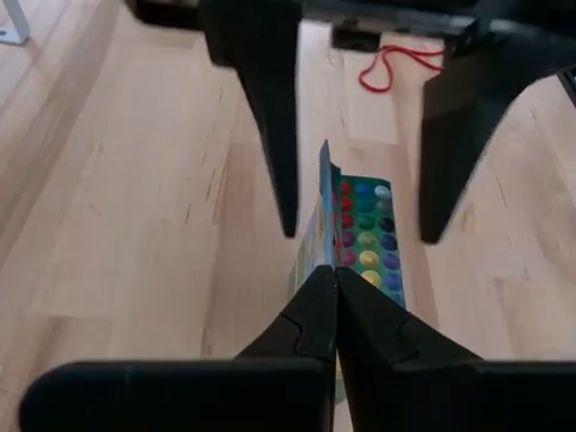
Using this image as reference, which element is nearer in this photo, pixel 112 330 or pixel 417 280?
pixel 112 330

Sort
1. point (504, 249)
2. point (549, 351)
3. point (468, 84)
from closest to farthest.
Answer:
point (468, 84) < point (549, 351) < point (504, 249)

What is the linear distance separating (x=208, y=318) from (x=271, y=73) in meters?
0.14

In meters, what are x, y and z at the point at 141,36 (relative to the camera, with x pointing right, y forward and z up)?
(-0.129, 0.346, 0.158)

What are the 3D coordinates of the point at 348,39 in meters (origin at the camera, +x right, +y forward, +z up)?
(0.024, 0.151, 0.069)

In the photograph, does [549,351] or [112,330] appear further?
[549,351]

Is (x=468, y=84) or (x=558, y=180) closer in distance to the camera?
(x=468, y=84)

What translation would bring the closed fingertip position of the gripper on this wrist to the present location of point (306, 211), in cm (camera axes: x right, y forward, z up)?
(-0.1, 15.6, 2.3)

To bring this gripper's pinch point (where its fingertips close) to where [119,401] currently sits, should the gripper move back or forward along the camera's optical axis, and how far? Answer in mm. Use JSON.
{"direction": "back", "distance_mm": 73}

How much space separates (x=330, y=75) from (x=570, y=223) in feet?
0.77

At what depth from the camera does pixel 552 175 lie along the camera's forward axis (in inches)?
12.61

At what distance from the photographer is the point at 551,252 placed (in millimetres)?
275

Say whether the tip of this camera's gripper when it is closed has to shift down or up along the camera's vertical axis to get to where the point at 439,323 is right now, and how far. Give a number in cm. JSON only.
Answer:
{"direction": "down", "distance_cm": 4.6}

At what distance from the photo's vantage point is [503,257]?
0.27 meters

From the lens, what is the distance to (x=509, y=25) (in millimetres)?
139

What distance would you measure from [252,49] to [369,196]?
7.0 cm

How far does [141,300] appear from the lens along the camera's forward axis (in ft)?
0.71

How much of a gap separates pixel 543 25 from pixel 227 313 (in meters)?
0.20

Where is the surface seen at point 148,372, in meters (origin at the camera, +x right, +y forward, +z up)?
(-0.013, 0.035, -0.014)

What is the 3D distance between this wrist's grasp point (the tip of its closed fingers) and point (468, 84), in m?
0.09

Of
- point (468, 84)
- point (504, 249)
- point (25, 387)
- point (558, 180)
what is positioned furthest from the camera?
point (558, 180)

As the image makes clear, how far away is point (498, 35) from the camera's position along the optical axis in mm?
133

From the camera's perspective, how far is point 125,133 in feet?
0.93

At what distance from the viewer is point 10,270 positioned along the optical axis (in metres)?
0.22

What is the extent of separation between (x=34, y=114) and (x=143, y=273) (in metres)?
0.15

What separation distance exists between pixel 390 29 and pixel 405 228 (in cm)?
15.6

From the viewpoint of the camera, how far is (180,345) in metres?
0.21
